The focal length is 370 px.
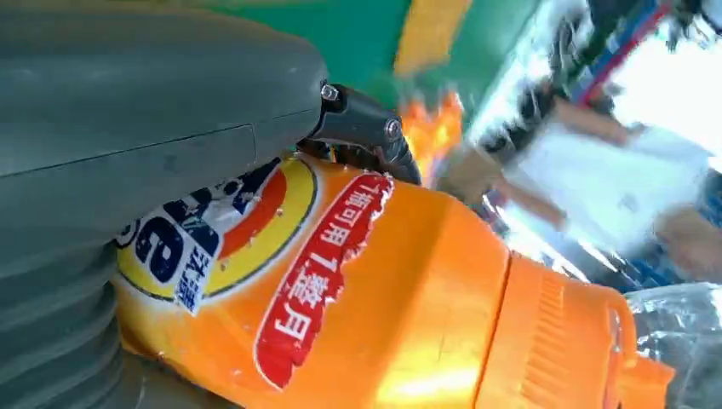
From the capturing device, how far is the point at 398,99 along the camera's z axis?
1.692 ft
